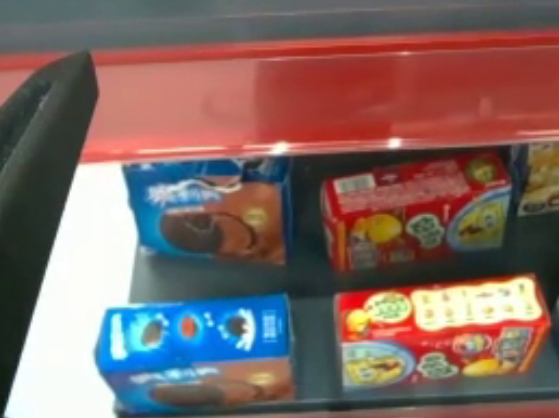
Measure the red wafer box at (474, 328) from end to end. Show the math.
Physical size ≈ 13.7 cm
Edge pixels: (341, 342), (548, 321)
Apparent size = √((548 − 341)² + (342 − 321)²) = 208 px
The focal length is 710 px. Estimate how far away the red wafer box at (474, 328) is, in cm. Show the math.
Depth = focal length × physical size / apparent size = 710 × 13.7 / 208 = 46.8 cm
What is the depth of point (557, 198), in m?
0.569
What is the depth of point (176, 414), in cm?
49.5
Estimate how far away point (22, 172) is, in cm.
9.5
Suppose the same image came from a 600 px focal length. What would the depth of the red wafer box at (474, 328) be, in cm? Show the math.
Depth = focal length × physical size / apparent size = 600 × 13.7 / 208 = 39.5 cm
